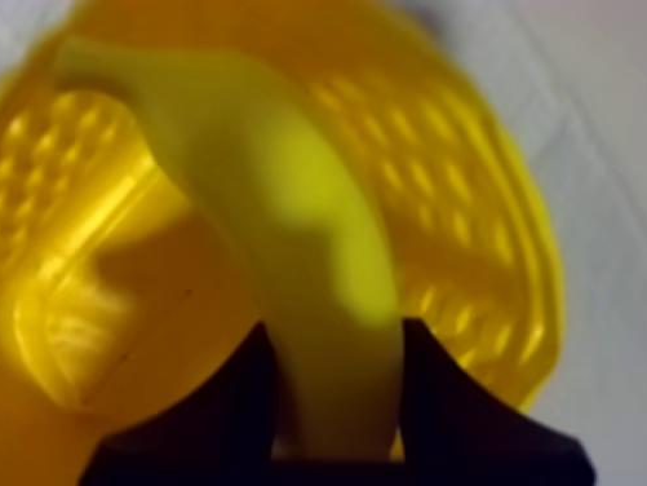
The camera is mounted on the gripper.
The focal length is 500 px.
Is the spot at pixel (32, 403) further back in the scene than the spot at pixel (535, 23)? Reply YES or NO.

NO.

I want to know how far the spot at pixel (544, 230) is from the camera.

Approximately 14.8 cm.

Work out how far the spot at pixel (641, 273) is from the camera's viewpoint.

Approximately 30.4 cm.

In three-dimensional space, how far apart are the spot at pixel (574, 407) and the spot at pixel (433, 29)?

Approximately 26.7 cm.

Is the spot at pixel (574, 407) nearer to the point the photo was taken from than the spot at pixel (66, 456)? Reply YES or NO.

NO.

